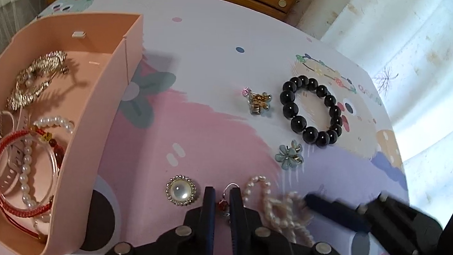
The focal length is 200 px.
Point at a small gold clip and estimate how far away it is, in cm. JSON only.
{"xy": [258, 102], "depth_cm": 16.2}
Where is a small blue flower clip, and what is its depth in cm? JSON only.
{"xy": [289, 156], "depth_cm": 15.9}
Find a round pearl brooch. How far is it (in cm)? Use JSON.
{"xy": [181, 191], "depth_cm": 12.6}
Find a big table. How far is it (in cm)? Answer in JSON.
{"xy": [220, 34], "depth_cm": 21.5}
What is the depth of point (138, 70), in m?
0.158
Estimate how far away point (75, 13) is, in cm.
10.8
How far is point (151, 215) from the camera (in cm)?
11.4
